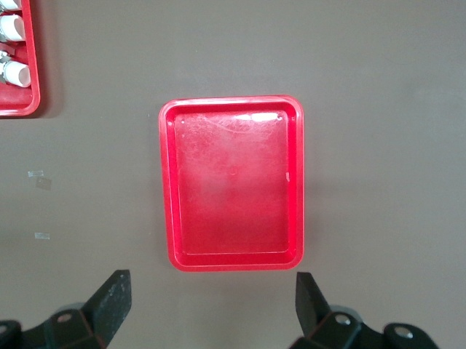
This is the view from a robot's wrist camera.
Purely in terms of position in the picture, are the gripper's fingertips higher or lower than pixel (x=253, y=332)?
In the picture, the gripper's fingertips appear higher than pixel (x=253, y=332).
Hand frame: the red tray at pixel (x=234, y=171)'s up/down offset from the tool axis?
Should be 22mm up.
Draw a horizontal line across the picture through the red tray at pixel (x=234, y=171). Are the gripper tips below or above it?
The gripper tips appear below the red tray at pixel (x=234, y=171) in the picture.
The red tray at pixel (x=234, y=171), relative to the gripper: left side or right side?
Confirmed: right.
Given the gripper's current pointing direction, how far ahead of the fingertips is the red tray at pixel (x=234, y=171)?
Estimated 400mm.
